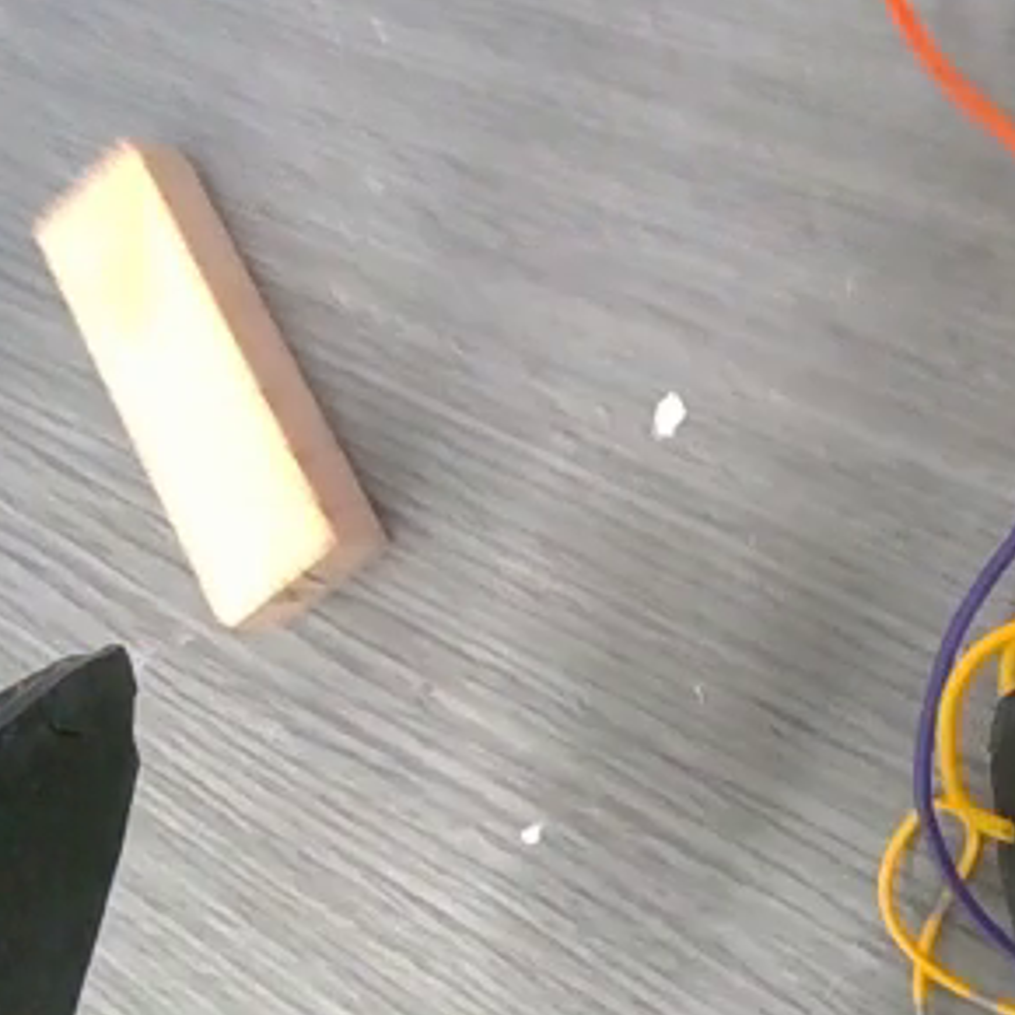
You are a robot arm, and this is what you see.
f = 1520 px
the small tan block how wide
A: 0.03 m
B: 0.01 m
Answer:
A
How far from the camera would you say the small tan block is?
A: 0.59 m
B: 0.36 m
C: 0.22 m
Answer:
C
